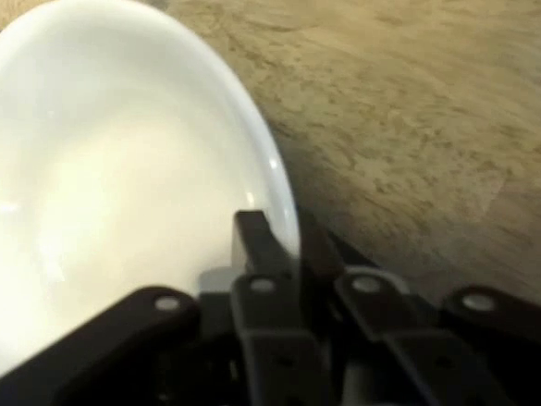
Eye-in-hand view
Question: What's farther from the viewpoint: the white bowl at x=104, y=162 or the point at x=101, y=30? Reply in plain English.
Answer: Seen from the camera, of the white bowl at x=104, y=162 and the point at x=101, y=30 the further one is the white bowl at x=104, y=162.

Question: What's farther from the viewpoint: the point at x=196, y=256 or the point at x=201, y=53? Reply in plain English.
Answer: Seen from the camera, of the point at x=196, y=256 and the point at x=201, y=53 the further one is the point at x=196, y=256.

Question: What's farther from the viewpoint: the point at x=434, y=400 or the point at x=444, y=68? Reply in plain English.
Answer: Seen from the camera, of the point at x=434, y=400 and the point at x=444, y=68 the further one is the point at x=444, y=68.

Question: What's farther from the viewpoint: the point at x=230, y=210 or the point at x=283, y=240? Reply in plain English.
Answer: Seen from the camera, of the point at x=230, y=210 and the point at x=283, y=240 the further one is the point at x=230, y=210.

